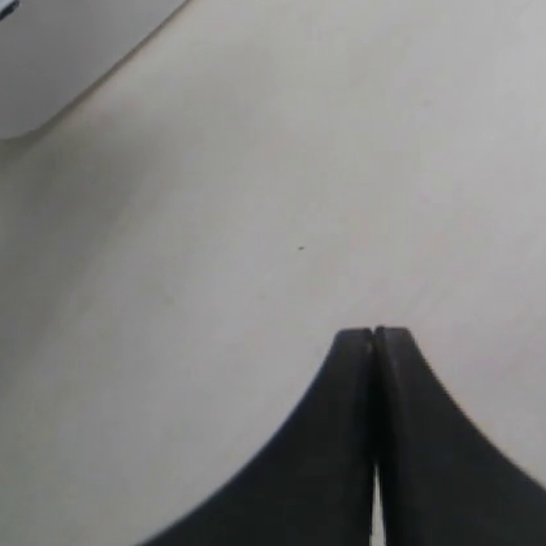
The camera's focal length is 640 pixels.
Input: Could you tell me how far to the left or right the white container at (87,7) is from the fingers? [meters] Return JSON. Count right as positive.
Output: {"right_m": -0.112}
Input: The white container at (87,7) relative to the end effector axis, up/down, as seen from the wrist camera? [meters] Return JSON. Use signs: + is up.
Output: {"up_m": 0.056}
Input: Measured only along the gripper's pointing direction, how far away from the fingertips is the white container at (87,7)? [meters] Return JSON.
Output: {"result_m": 0.167}
